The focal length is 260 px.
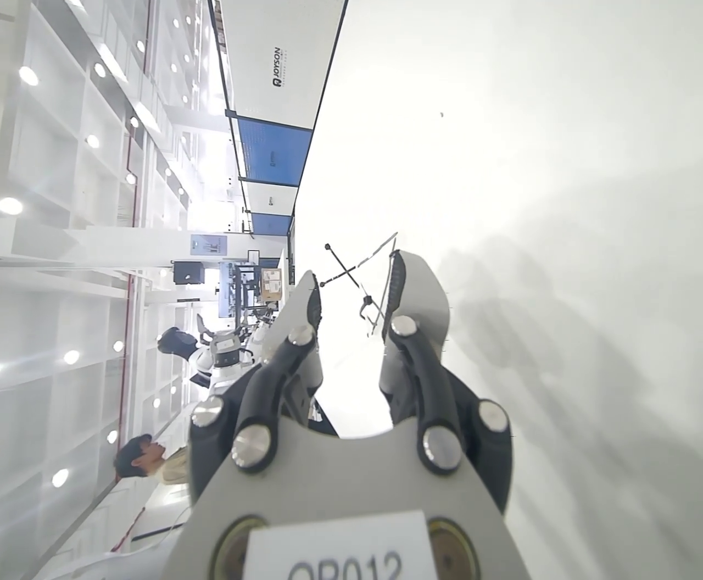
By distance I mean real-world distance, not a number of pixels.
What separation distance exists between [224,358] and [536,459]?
707 millimetres

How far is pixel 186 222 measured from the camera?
580.0 cm

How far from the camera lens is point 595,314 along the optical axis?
0.078 meters

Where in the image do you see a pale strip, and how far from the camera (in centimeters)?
(380, 250), 23.0 centimeters

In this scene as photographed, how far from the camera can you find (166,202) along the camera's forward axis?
5587 millimetres

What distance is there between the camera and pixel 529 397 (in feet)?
0.322

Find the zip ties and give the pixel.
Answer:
(342, 269)

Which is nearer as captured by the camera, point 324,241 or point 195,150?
point 324,241

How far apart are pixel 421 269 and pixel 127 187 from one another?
23.832ft

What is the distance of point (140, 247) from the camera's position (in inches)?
191.53

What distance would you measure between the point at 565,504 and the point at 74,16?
690.5 cm

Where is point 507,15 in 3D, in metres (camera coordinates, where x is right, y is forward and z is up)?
(0.065, 0.105, 0.111)

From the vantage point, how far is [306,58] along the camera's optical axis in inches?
88.43

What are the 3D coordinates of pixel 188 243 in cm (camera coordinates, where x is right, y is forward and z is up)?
(-359.6, 525.7, 74.0)

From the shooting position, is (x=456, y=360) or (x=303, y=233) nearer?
(x=456, y=360)

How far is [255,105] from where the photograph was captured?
105.82 inches

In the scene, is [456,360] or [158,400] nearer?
[456,360]

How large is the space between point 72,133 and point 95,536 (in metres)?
6.637

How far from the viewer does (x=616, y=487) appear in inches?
2.88
